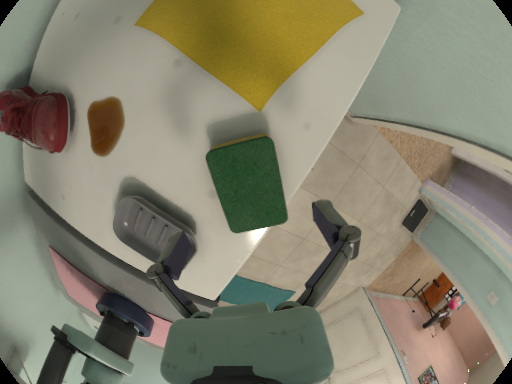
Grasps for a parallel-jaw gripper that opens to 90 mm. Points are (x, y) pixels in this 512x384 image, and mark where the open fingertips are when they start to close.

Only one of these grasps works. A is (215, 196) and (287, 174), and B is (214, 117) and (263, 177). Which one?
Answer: A

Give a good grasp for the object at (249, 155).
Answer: [[211, 190], [288, 172]]

